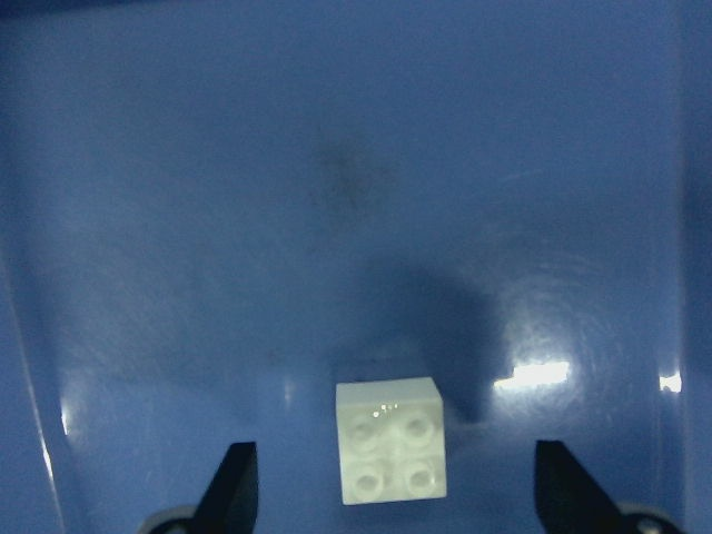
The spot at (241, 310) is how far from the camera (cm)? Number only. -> 17.2
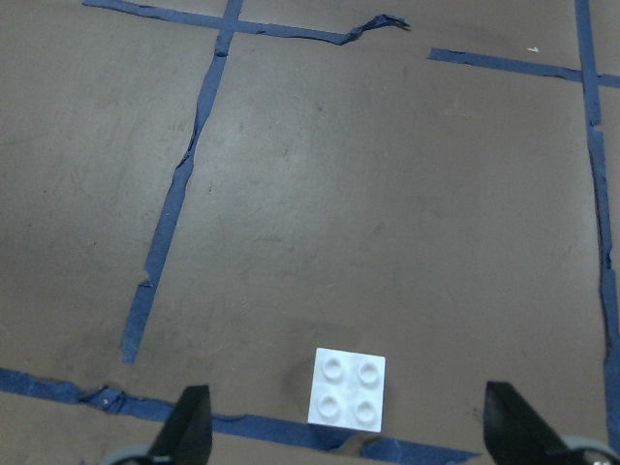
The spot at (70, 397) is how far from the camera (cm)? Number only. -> 21.4
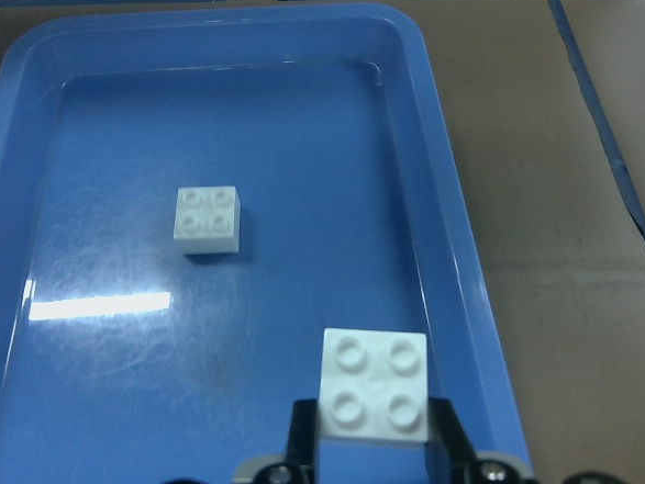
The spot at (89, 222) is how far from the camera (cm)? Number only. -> 30.1
